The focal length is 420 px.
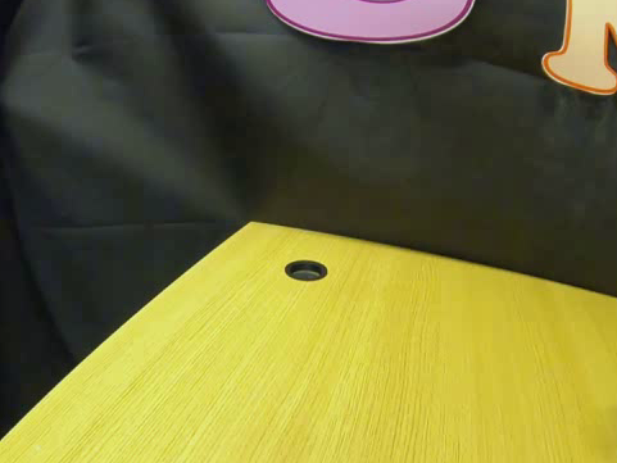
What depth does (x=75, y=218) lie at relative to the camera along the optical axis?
58.4 cm

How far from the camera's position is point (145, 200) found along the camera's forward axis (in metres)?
0.585

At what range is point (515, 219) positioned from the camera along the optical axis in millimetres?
552

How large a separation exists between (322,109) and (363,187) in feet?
0.455

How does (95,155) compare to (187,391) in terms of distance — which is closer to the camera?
(187,391)

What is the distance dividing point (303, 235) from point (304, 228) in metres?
0.012

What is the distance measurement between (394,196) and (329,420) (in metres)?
0.381

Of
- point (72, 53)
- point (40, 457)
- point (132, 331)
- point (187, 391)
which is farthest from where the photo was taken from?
point (72, 53)

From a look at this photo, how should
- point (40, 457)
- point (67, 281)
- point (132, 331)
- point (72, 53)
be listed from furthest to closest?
point (67, 281) → point (72, 53) → point (132, 331) → point (40, 457)

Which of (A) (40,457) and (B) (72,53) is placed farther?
(B) (72,53)

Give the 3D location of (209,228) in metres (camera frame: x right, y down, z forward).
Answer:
(-0.150, -0.008, 0.614)

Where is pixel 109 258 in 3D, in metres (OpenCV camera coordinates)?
(-0.327, 0.036, 0.621)

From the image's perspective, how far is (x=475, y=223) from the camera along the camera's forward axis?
57.0 cm

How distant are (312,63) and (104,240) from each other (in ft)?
1.413

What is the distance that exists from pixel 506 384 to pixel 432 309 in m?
0.145

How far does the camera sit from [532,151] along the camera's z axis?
19.73 inches

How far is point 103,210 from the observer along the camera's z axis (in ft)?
1.919

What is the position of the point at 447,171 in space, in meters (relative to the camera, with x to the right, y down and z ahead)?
(0.188, -0.101, 0.543)

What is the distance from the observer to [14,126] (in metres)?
0.491

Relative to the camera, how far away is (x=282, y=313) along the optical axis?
0.429 metres

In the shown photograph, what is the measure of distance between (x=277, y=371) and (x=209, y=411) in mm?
77

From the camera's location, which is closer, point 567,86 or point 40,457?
point 40,457

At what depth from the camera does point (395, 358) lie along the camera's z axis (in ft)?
1.216
